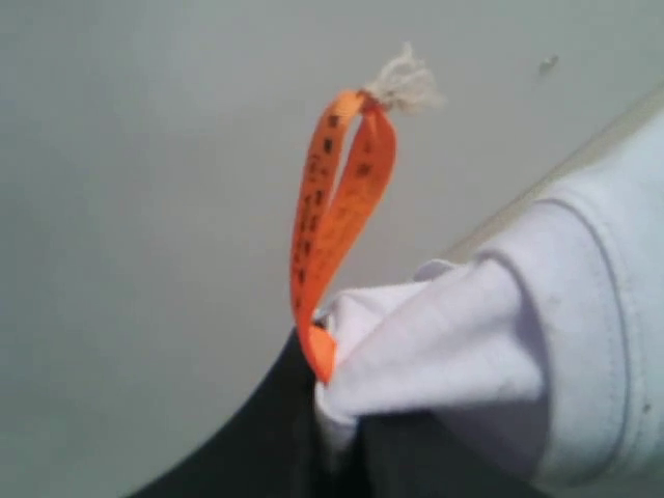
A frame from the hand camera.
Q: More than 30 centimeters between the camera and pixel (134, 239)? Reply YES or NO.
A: YES.
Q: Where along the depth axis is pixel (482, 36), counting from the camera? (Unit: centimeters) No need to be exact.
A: 49 centimeters.
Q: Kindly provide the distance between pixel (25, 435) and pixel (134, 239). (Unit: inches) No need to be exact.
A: 11 inches.
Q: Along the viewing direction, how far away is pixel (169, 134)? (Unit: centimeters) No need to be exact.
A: 42 centimeters.
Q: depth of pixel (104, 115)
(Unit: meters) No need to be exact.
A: 0.40 meters.
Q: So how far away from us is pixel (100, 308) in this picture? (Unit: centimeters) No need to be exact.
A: 50 centimeters.
